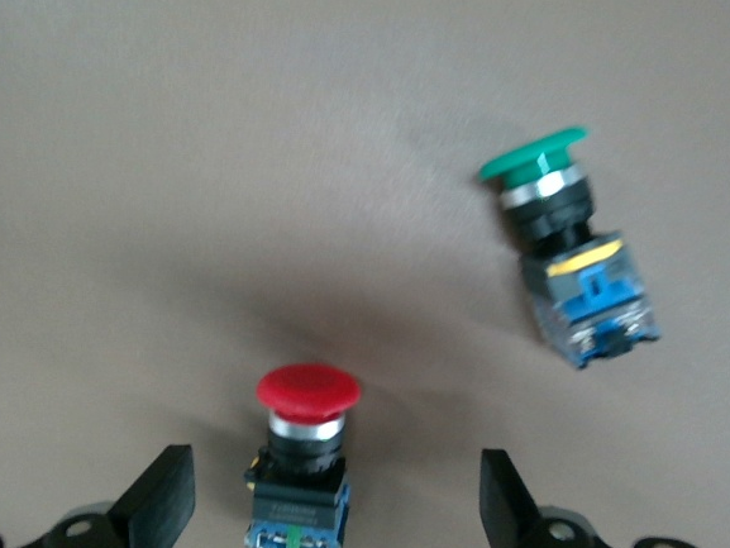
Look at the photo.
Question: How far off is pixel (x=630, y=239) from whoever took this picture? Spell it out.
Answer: nineteen centimetres

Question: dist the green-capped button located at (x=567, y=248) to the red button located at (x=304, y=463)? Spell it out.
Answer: twelve centimetres

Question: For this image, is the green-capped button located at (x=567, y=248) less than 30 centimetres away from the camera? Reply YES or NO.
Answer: YES

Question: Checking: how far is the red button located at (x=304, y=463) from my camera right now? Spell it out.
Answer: eighteen centimetres

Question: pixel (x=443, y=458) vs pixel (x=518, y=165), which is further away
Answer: pixel (x=443, y=458)

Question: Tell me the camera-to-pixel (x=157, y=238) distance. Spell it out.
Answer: twenty centimetres

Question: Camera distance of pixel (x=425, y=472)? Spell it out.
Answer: twenty-one centimetres

